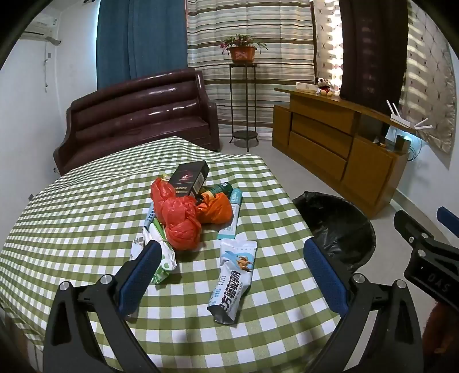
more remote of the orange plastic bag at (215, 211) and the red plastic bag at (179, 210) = orange plastic bag
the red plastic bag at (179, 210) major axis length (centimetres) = 5.4
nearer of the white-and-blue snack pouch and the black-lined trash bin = white-and-blue snack pouch
